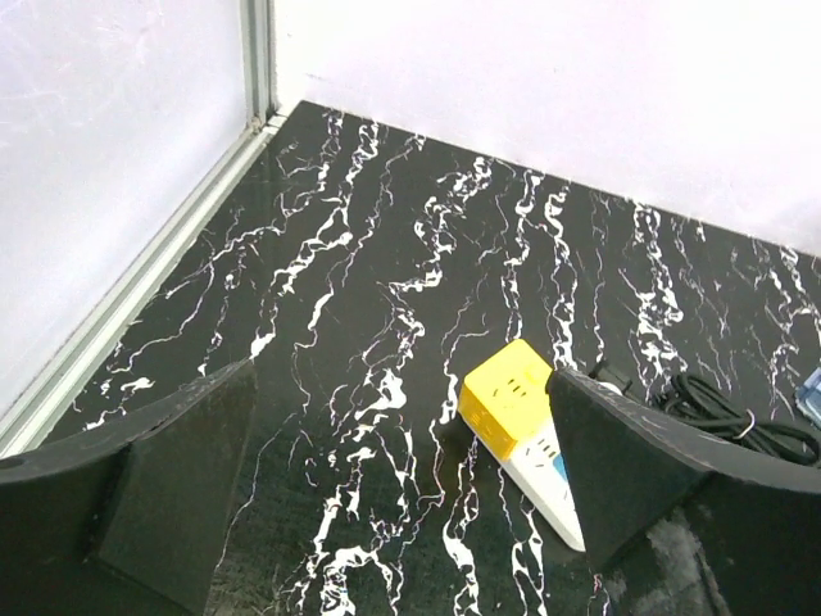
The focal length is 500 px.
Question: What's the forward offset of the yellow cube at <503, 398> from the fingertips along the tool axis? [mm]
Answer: 104 millimeters.

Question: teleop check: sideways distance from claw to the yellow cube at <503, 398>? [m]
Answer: Right by 0.066 meters.

